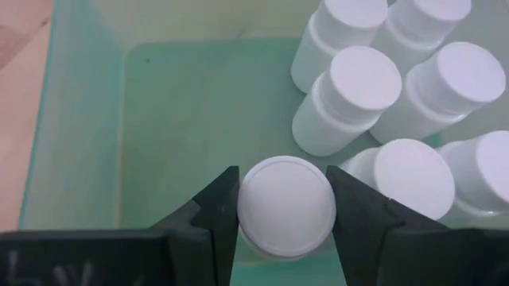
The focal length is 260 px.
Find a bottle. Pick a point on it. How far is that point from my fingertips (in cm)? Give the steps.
Where the fingertips would meet: pixel (278, 187), depth ≈ 10.9 cm
Bottle: pixel (455, 83), depth ≈ 12.7 cm
Ahead = object depth − fingertip depth = 12.7 − 10.9 = 1.8 cm
Right of the fingertips ≈ 8.9 cm
Down from the fingertips ≈ -4.9 cm
Distance = √(ahead² + right² + down²) = √(1.8² + 8.9² + (-4.9)²) = 10.3 cm
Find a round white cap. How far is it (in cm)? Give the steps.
Position in the image: (287, 202)
Edge pixels: (286, 156), (286, 259)
Size in pixels = 259 − 156 = 103 px
Physical size ≈ 3.6 cm
Depth = focal length × physical size ÷ size in pixels = 260 × 3.6 ÷ 103 = 9.1 cm
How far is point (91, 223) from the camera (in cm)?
13.3
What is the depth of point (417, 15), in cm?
14.6
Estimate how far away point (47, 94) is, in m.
0.112
